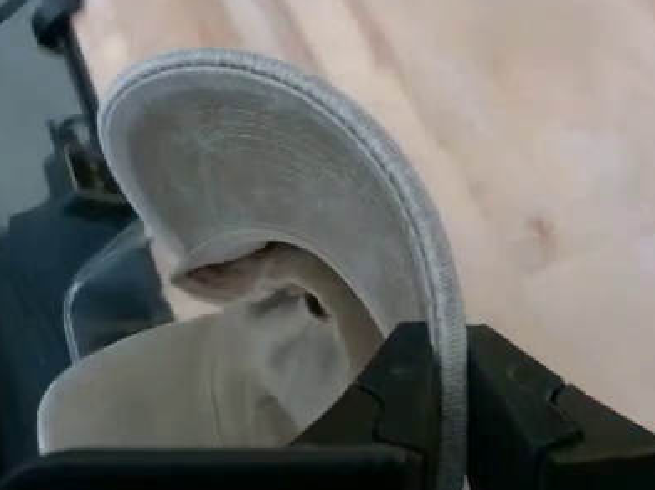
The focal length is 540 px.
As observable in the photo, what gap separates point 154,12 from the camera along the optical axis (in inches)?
18.91

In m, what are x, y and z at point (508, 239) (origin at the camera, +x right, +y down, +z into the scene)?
(0.108, -0.003, 0.315)

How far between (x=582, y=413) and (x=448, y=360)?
0.027 m

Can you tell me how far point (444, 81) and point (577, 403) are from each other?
0.312 meters

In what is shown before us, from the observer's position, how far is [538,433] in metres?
0.060

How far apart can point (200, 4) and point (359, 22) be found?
0.151m

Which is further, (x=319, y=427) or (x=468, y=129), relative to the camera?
(x=468, y=129)

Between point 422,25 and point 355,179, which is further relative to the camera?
point 422,25

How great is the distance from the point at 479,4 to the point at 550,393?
1.092ft

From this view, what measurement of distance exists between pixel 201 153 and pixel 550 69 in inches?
9.97

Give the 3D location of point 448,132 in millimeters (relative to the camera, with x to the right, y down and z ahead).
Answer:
(78, -72, 342)

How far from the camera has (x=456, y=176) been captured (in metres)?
0.336

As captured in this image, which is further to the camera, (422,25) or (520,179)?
(422,25)

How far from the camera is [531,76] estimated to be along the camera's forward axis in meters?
0.321

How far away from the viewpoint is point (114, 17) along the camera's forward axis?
50.3cm

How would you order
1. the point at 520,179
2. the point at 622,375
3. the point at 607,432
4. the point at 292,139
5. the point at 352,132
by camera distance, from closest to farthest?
the point at 607,432
the point at 352,132
the point at 292,139
the point at 622,375
the point at 520,179

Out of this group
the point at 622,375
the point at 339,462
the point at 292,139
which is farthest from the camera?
the point at 622,375

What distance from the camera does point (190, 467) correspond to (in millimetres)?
36

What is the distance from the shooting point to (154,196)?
0.525ft

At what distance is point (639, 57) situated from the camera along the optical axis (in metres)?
0.293

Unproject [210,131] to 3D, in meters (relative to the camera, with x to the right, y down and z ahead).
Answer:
(-0.028, -0.028, 0.137)

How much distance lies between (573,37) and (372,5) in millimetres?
141

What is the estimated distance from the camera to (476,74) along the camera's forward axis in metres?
0.337
